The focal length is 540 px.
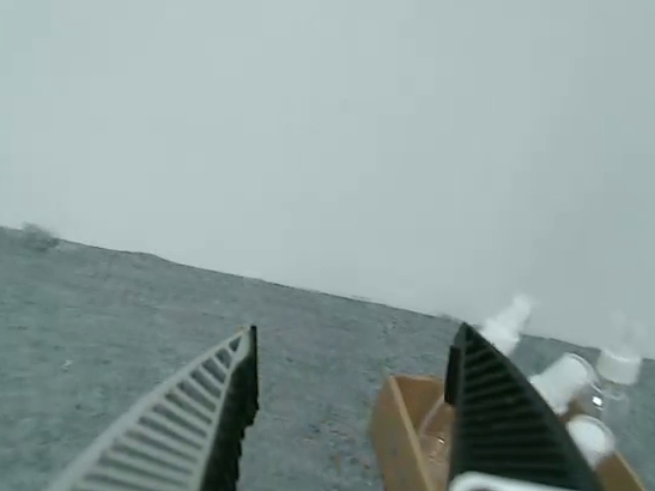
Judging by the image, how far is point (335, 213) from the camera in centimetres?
51.3

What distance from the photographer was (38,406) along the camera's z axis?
323 mm

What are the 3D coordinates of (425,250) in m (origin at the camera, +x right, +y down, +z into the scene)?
(0.095, 0.005, 0.527)

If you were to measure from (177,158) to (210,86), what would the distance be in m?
0.072

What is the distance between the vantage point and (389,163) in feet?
1.599

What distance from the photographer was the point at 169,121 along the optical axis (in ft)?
1.550

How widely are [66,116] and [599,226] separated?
1.583 feet

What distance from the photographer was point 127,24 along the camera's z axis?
1.429 ft

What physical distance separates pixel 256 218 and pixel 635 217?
1.129ft

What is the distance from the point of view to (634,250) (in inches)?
20.08

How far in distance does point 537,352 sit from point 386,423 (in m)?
0.253

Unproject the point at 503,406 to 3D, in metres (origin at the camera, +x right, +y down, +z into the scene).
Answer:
(0.031, 0.029, 0.097)

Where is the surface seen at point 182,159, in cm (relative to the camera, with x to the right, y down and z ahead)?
(-13.1, -7.7, 48.9)

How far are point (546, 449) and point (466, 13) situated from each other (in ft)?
1.336

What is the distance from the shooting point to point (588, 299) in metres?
0.541

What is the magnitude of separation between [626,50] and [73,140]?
1.515 feet

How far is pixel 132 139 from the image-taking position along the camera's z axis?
1.571 ft

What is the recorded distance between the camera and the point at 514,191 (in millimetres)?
489
